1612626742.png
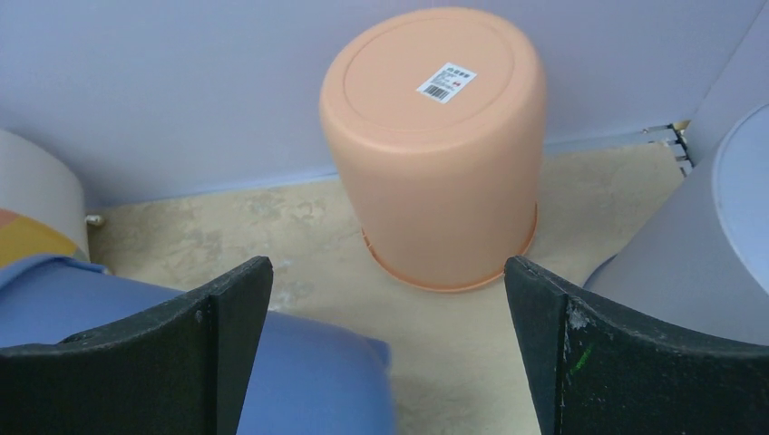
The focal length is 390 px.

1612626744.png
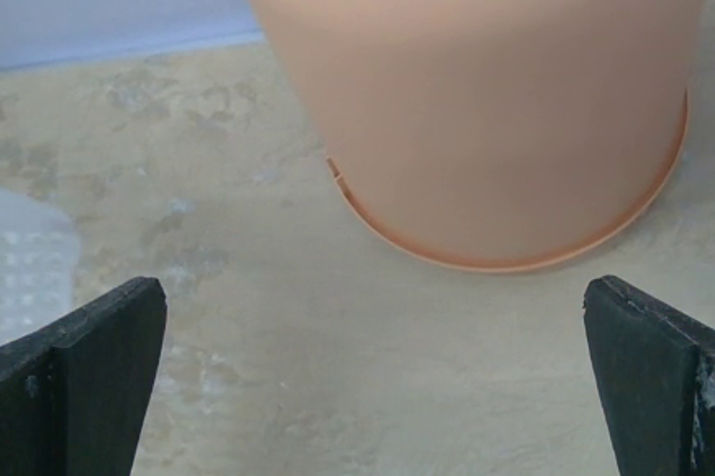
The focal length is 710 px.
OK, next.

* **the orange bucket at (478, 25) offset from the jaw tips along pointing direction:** 123 millimeters
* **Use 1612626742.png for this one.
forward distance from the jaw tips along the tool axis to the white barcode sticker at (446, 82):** 216 millimeters
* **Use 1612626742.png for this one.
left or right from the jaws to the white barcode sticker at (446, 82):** right
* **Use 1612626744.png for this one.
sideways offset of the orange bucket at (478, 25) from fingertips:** right 35 millimeters
